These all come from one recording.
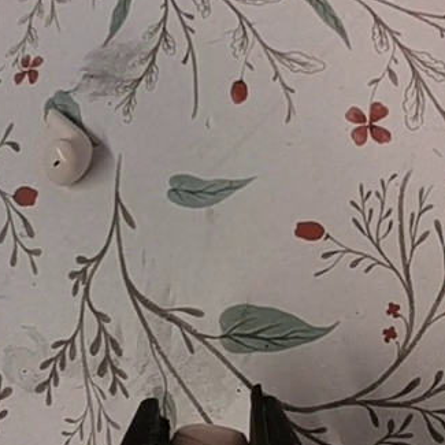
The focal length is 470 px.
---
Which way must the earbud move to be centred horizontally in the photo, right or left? Right.
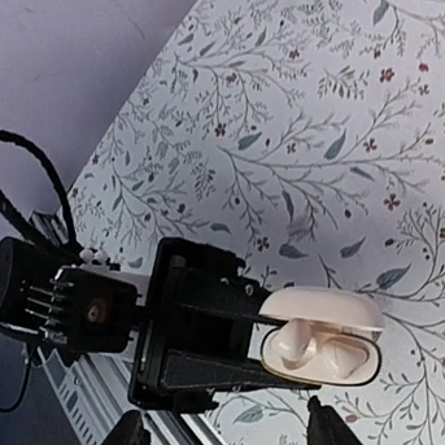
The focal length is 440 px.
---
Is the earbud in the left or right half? Right.
